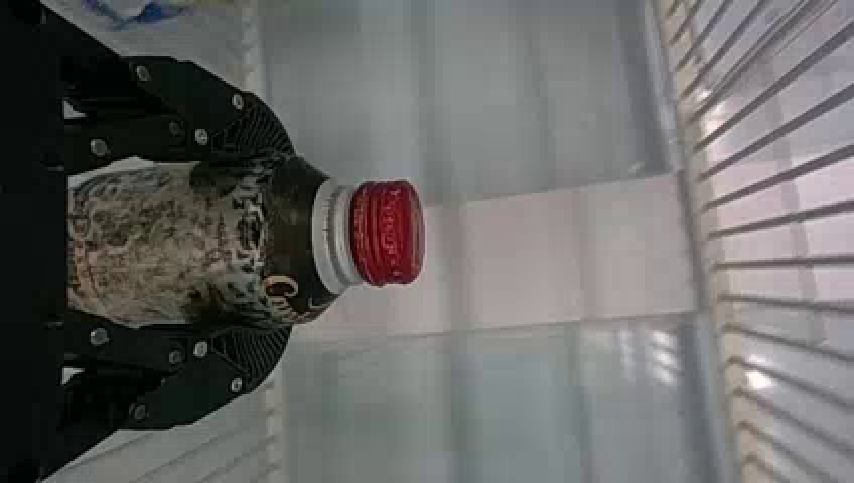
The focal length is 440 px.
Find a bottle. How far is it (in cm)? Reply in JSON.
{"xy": [232, 244], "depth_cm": 14.3}
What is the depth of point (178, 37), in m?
0.25
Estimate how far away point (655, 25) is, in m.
0.28
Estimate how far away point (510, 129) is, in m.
0.30
